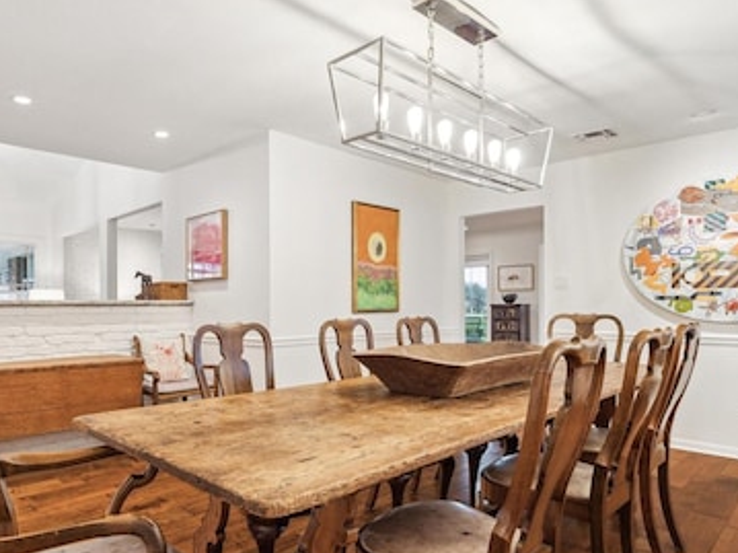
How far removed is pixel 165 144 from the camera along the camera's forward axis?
4.08 metres

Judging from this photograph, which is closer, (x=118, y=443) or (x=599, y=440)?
(x=118, y=443)

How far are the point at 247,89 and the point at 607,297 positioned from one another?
3.42m

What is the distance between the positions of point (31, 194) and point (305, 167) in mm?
4513

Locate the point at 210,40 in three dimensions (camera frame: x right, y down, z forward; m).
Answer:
(-0.79, -1.14, 2.58)

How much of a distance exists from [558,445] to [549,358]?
0.25 meters

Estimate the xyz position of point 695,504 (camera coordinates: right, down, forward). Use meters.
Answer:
(1.73, 1.27, 3.25)

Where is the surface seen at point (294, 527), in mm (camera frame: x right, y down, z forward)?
(-377, 1243, 2498)

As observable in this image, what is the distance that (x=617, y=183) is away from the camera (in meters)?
4.94

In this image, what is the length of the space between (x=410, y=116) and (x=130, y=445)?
1.71 m

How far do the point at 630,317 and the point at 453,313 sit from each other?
151 cm

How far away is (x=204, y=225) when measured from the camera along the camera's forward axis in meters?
4.46

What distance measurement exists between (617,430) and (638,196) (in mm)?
3430

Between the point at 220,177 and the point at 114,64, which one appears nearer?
the point at 114,64

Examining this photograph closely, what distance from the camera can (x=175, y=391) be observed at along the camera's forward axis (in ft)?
12.5

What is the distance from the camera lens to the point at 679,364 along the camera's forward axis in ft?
7.91

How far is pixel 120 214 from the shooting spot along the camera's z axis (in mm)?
5744

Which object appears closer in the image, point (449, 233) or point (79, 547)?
point (79, 547)

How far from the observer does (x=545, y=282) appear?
518 cm

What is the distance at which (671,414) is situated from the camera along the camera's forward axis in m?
2.64

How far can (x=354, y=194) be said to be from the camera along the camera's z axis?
467cm

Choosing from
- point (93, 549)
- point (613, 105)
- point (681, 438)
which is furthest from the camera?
point (681, 438)

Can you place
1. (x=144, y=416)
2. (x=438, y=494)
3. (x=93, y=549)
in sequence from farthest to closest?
(x=438, y=494), (x=144, y=416), (x=93, y=549)
